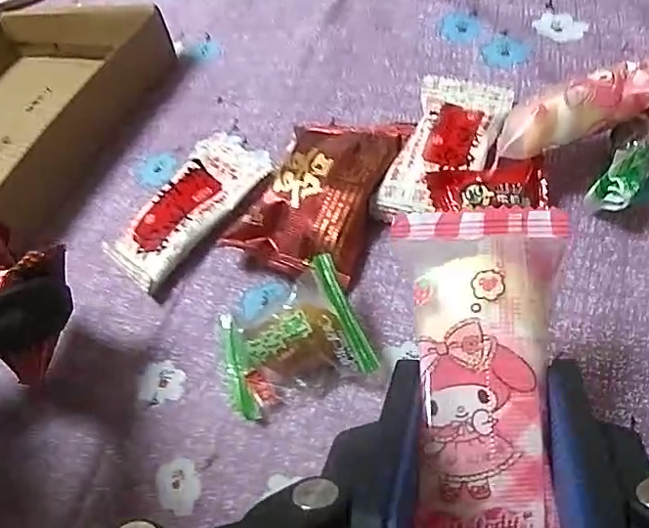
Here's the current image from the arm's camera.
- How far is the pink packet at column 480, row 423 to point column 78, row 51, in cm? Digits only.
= 37.5
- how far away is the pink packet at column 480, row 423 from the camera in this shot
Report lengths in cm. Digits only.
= 10.5
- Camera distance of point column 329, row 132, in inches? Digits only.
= 9.3
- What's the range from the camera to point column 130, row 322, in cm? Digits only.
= 22.5
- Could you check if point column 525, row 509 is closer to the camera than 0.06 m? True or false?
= false
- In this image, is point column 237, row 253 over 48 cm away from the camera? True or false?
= false
